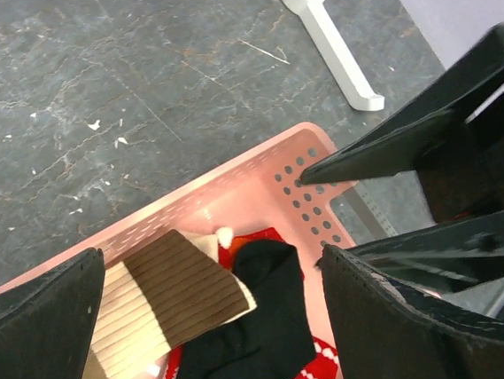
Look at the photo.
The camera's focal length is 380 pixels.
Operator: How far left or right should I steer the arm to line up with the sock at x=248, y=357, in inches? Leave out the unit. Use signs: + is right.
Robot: +1.0
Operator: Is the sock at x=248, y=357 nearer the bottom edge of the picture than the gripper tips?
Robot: yes
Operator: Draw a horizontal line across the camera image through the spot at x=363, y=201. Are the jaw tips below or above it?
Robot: below
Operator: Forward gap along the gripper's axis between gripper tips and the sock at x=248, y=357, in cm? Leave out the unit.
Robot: 1.2
